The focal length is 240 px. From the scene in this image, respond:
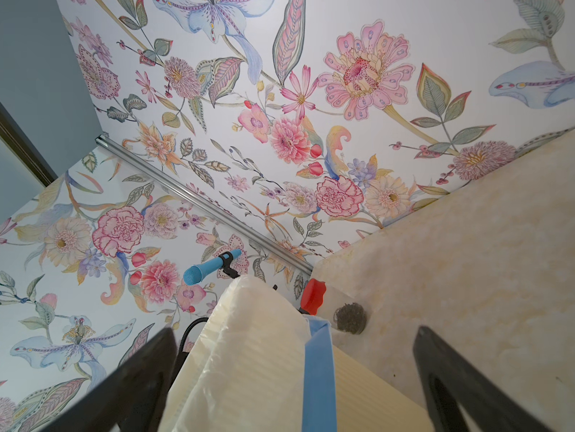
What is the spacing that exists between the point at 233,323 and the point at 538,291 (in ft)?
1.135

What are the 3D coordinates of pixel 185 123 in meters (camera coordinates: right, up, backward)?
(-0.288, 0.246, -0.685)

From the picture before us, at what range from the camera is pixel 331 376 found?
19.7 cm

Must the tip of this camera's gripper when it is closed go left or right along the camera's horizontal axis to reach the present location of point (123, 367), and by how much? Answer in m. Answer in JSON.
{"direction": "left", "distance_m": 0.053}

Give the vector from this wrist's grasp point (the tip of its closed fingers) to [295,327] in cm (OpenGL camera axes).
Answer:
(0.4, -5.0, -13.4)

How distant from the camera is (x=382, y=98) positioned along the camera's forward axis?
1.333 feet

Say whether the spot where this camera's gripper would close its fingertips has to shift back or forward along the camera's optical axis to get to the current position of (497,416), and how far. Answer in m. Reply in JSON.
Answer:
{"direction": "back", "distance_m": 0.038}

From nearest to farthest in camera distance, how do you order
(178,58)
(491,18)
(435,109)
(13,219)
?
(491,18) < (435,109) < (178,58) < (13,219)

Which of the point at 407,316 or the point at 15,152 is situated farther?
the point at 15,152

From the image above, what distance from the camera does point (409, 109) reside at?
0.401 meters

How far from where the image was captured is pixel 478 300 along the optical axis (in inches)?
13.16

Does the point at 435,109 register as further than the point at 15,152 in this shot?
No

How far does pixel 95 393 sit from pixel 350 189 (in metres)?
0.585

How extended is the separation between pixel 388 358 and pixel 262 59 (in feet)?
1.836

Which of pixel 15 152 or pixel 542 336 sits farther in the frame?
pixel 15 152

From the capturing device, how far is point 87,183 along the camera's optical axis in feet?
2.872

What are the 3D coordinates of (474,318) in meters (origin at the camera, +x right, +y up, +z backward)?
(0.258, -0.130, -0.328)

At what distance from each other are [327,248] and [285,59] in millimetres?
600

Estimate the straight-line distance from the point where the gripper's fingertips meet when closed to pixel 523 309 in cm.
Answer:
33.7

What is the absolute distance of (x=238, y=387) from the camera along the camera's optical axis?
0.177 m

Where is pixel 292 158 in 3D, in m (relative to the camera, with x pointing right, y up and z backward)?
(0.013, 0.138, -0.608)

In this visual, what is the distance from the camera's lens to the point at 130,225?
2.883 feet

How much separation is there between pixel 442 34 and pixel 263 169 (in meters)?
0.479

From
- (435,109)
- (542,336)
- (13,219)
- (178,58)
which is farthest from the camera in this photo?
(13,219)

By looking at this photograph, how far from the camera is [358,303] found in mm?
593

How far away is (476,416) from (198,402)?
0.165 m

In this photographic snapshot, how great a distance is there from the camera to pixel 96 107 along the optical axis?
81.7cm
